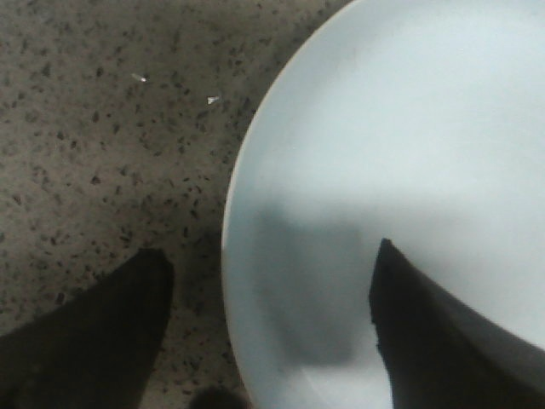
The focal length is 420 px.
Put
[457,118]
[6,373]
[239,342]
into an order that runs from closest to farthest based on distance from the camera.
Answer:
[6,373]
[239,342]
[457,118]

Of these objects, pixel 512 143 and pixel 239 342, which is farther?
pixel 512 143

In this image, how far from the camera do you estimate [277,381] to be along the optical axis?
133 mm

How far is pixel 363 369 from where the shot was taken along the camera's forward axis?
0.142 meters

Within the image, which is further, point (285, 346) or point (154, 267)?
point (285, 346)

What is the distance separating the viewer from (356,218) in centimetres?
14.5

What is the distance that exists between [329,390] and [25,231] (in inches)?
4.33

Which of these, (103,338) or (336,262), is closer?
(103,338)

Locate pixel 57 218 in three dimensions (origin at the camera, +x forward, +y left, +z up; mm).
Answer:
(133, 68, -10)

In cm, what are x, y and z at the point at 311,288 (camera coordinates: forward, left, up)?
(14.1, -1.3, -3.5)

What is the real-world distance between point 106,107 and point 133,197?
30mm

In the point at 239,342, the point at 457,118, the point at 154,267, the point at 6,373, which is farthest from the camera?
the point at 457,118

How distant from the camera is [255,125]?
0.121 m

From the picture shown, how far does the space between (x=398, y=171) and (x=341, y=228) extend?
0.094 feet

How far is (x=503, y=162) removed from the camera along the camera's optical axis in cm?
15.2

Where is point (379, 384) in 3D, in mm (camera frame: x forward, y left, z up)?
(142, -36, -67)

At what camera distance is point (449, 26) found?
0.472 ft

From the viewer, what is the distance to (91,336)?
77 mm

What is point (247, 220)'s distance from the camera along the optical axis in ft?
0.430

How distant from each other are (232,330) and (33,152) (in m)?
0.084

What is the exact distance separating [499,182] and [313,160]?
69 millimetres

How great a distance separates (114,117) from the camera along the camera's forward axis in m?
0.136

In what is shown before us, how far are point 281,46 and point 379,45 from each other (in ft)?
0.107
